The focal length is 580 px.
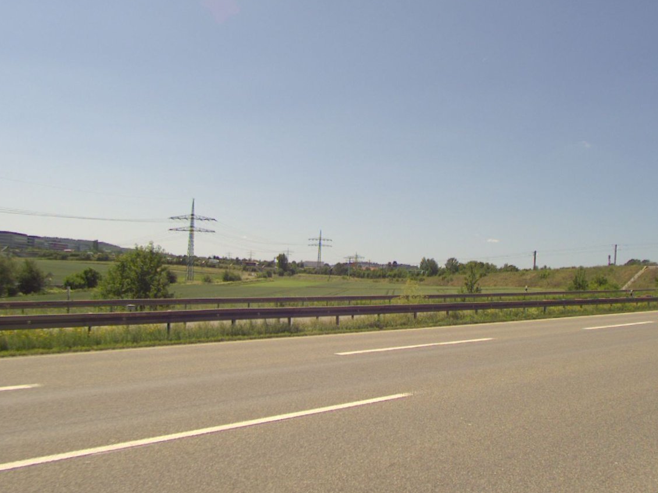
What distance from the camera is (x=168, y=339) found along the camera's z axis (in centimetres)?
1418

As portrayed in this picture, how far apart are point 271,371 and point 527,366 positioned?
4597 mm

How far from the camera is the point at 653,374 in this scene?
947 centimetres

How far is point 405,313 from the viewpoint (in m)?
21.9

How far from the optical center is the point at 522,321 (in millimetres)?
22874

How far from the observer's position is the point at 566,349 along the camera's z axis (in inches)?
515

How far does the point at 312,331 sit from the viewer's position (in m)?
17.0

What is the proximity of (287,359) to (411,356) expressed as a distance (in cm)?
254

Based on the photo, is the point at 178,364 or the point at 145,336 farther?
the point at 145,336

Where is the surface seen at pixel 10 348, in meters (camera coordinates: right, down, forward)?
(-6.80, 2.09, 12.10)

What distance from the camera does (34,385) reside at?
8184 millimetres

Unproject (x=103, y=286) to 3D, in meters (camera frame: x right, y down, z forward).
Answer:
(-12.78, 2.20, 32.45)

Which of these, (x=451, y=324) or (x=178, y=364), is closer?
(x=178, y=364)

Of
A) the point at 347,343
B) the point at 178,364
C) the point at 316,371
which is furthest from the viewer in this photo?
the point at 347,343

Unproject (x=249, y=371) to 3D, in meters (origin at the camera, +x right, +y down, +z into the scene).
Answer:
(-1.35, 2.04, 9.70)

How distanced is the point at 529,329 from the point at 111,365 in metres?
13.7

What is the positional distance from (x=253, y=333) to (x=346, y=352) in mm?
4603

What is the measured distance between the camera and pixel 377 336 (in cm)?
1620

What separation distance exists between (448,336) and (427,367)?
6.27m

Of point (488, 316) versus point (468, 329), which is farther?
point (488, 316)

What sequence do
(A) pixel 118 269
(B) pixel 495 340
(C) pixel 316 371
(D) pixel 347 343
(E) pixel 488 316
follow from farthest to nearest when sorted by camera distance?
1. (A) pixel 118 269
2. (E) pixel 488 316
3. (B) pixel 495 340
4. (D) pixel 347 343
5. (C) pixel 316 371

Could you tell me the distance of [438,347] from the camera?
13.4m

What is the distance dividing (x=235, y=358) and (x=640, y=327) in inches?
606
